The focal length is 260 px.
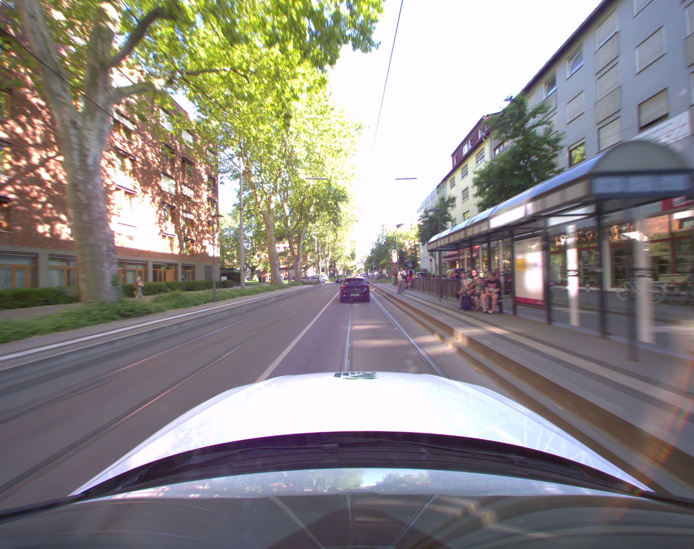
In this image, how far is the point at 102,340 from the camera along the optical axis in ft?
17.4

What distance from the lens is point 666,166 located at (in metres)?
3.54

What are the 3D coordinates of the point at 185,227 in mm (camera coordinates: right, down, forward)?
(-18986, -5076, 29675)

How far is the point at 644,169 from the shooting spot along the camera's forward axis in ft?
11.7

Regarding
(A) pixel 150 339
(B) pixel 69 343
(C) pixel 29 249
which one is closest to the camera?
(B) pixel 69 343

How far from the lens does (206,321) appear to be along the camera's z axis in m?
8.36

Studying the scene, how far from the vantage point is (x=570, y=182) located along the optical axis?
12.4ft

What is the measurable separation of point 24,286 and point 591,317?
27.6 m

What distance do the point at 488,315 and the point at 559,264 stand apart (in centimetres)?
1513

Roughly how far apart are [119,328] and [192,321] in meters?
1.68

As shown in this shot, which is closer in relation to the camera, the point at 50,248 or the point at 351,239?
the point at 50,248

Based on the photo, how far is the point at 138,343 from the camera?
18.8 ft

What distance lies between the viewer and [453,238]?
832 cm

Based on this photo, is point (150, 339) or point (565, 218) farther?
point (150, 339)

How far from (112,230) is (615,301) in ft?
60.1

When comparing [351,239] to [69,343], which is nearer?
[69,343]

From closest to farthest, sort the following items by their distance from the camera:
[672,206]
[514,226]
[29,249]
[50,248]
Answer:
1. [514,226]
2. [672,206]
3. [29,249]
4. [50,248]

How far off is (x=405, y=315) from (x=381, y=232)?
55.9 m

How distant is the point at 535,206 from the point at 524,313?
4362mm

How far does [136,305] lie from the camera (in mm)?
8720

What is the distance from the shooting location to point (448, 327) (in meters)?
5.91

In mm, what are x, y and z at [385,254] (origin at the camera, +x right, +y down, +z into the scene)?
(8432, -4418, 64135)

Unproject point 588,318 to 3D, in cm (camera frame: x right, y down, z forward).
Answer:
(700, 132, 767)
